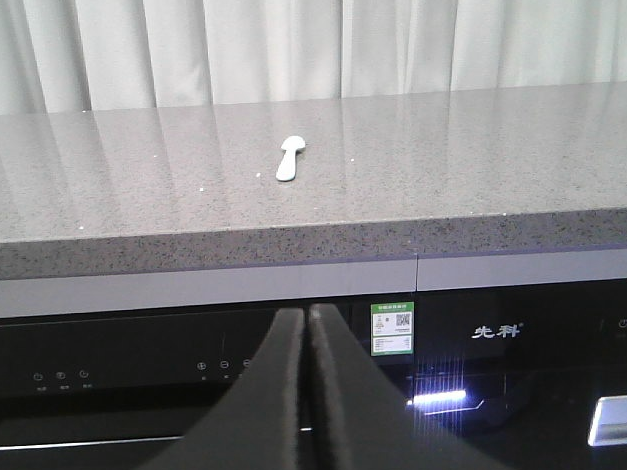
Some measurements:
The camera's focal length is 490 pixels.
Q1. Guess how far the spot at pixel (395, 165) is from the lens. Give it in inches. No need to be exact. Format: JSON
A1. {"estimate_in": 24}

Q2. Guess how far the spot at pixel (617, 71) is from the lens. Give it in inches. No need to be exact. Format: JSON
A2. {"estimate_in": 41}

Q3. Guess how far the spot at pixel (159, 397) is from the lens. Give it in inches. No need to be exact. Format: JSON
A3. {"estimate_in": 22}

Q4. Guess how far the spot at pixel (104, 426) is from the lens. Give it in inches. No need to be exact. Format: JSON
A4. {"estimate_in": 22}

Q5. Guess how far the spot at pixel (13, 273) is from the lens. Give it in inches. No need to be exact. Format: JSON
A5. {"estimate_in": 19}

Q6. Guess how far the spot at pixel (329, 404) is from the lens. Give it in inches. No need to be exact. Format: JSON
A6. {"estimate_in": 3}

